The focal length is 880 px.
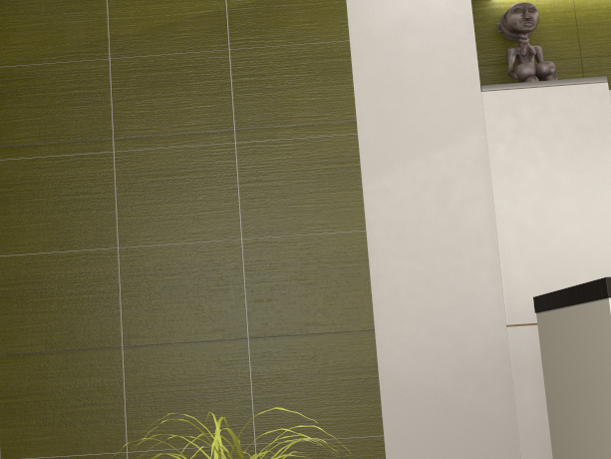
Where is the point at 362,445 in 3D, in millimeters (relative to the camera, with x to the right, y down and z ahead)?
(227, 869, 3575)

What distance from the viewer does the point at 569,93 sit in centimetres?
383

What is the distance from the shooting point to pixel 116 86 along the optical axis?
377 cm

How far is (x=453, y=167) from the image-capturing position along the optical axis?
3.76 metres

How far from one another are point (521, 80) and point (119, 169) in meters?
1.85

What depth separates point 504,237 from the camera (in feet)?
12.2

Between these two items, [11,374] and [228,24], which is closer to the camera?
[11,374]

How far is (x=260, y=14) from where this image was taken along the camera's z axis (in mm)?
3842

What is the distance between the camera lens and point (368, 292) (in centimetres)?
367

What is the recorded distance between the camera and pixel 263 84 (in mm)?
3793

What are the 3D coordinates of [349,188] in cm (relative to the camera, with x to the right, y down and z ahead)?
(18, -17, 373)

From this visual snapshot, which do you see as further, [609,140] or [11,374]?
[609,140]

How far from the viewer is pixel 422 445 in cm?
358

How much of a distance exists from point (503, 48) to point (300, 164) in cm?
129

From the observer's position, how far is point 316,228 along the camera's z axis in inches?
146

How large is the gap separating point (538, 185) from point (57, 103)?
2072 mm

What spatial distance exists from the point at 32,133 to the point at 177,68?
685 mm

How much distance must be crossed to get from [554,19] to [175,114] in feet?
6.34

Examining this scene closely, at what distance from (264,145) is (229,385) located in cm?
102

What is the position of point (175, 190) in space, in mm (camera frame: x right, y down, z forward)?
(-548, -167, 3712)
